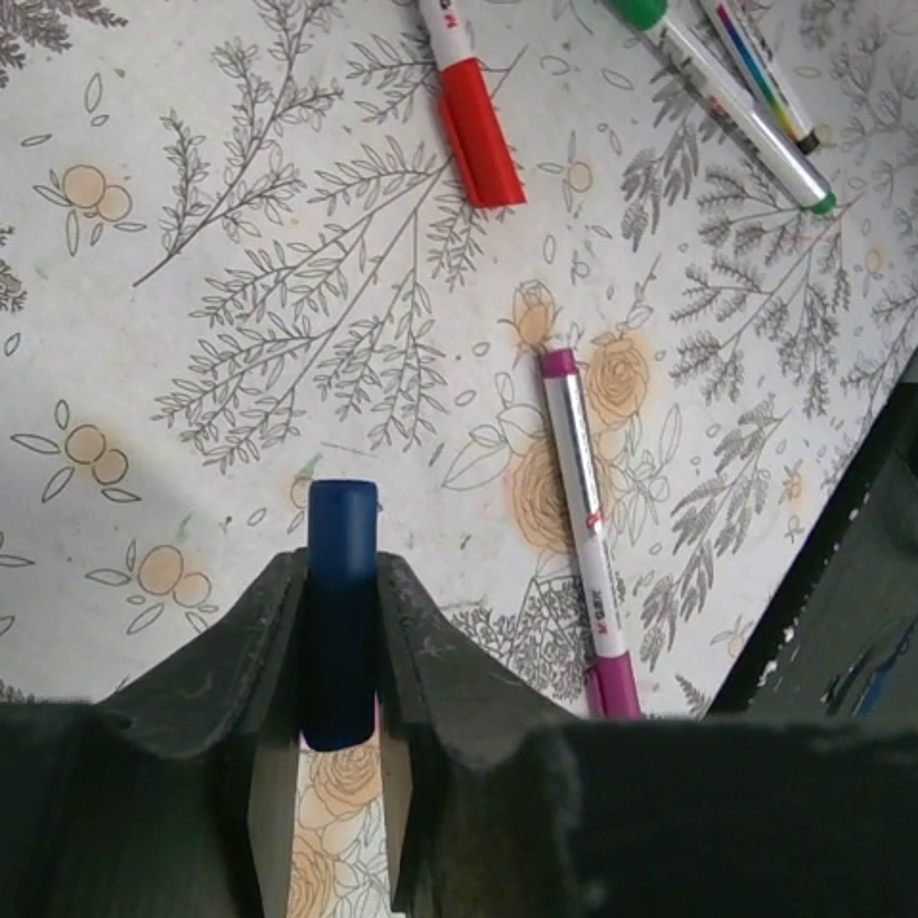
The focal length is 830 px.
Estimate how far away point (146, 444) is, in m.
0.204
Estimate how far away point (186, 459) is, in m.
0.209
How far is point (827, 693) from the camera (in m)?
0.326
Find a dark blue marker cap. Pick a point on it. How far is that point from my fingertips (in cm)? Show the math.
Where the fingertips would meet: pixel (338, 571), depth: about 14.9 cm
Dark blue marker cap: pixel (341, 593), depth: about 12.5 cm
Ahead = object depth - fingertip depth = 12.5 - 14.9 = -2.4 cm
Right of the fingertips: about 0.1 cm
Down from the fingertips: about 0.0 cm
Total distance = sqrt(ahead^2 + right^2 + down^2) = sqrt((-2.4)^2 + 0.1^2 + 0.0^2) = 2.4 cm
